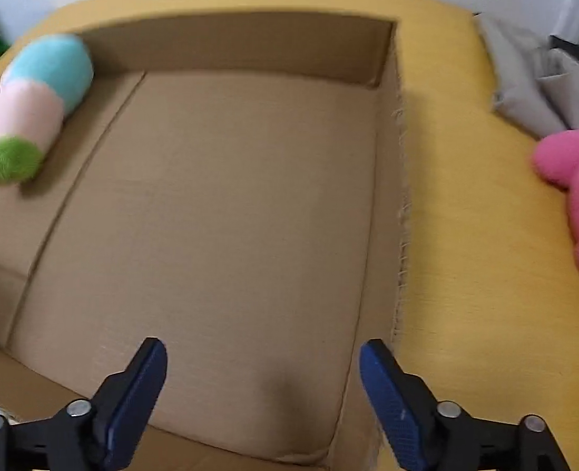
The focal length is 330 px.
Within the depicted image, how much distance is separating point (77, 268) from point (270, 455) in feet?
0.53

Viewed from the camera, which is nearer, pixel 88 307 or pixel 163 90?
pixel 88 307

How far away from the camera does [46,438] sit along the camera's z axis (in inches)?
1.82

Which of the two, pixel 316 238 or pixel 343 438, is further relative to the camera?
pixel 316 238

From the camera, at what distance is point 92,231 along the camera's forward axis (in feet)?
0.60

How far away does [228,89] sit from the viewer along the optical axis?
0.23 metres

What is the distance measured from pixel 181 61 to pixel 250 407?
26.2 centimetres

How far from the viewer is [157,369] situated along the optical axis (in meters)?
0.09

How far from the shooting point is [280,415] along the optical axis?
0.14m

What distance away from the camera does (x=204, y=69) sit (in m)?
0.24

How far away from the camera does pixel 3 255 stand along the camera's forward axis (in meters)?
0.17

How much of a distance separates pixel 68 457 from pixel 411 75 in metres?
0.35

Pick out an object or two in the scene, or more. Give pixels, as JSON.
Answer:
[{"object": "shallow cardboard box", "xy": [394, 114]}]

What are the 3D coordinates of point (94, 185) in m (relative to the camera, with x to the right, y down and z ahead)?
(-0.138, -0.037, 0.198)

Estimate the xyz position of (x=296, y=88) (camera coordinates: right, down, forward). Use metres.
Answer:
(0.007, -0.114, 0.234)

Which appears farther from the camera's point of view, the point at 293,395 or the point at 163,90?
the point at 163,90

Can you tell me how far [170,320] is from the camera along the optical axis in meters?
0.16

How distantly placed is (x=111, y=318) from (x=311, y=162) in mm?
155
